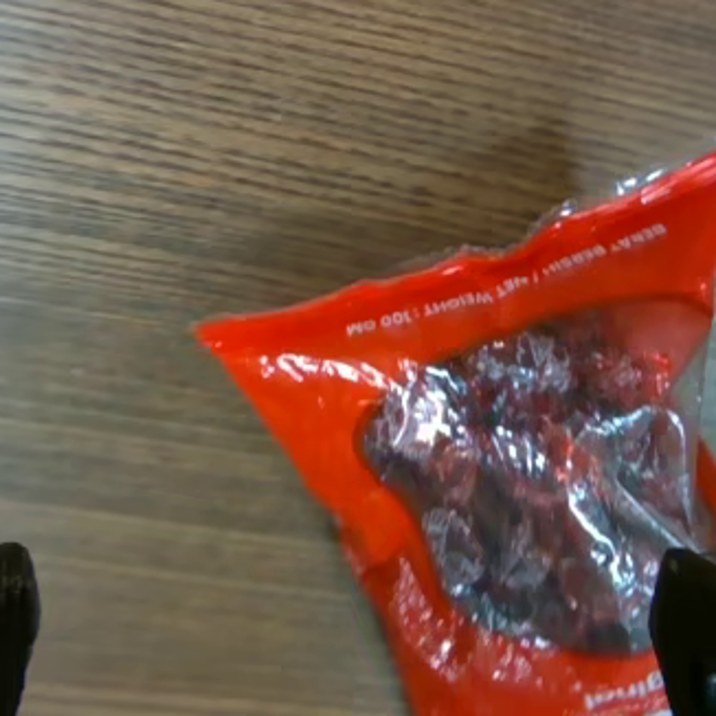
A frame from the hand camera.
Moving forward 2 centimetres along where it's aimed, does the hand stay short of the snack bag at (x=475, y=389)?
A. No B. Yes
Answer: B. Yes
